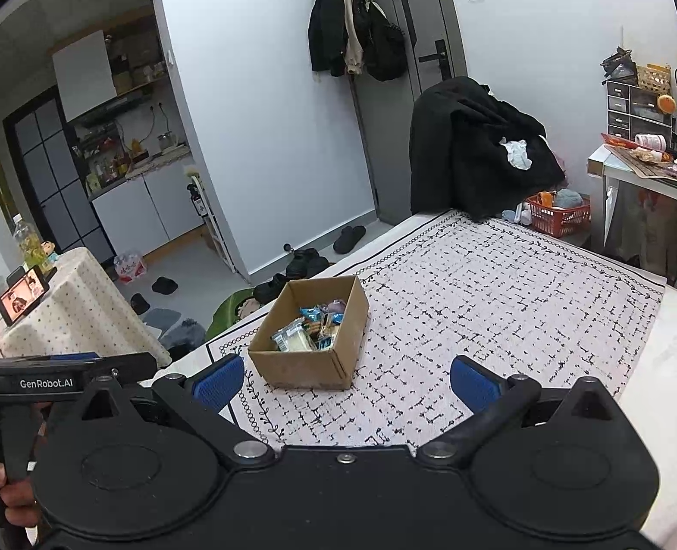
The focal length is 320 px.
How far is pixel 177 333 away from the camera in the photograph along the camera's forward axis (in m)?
1.436

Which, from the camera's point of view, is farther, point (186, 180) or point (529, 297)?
point (186, 180)

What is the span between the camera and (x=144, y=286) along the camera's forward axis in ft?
6.515

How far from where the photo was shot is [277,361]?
472mm

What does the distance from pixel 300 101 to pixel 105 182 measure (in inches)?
73.95

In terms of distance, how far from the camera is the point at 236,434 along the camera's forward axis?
0.198 feet

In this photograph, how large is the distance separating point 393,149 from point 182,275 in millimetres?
1541

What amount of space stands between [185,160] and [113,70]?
3.604 feet

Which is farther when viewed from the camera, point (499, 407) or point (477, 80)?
point (477, 80)

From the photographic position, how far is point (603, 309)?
43.6 cm

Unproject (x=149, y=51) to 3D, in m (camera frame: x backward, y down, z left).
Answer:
(-1.850, -1.873, 1.593)

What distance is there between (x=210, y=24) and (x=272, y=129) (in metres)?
0.643

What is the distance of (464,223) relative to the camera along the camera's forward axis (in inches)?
31.51

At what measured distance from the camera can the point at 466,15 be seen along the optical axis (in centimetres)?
84.9

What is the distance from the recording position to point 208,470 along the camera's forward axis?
0.047 metres

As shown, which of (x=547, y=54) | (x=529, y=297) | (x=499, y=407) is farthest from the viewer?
(x=547, y=54)

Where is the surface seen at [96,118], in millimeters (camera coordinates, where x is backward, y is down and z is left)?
(-1892, -1321, 2047)

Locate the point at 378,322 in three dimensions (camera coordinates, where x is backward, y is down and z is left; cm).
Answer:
(-59.8, 8.9, -7.5)

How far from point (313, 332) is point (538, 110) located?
1.055m

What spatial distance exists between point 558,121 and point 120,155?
118.70 inches

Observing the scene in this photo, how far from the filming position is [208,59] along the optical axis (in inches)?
44.58

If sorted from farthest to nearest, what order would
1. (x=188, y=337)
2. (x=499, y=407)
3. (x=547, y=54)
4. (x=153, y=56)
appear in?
(x=153, y=56) → (x=188, y=337) → (x=547, y=54) → (x=499, y=407)

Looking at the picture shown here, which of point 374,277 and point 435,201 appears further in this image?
point 435,201
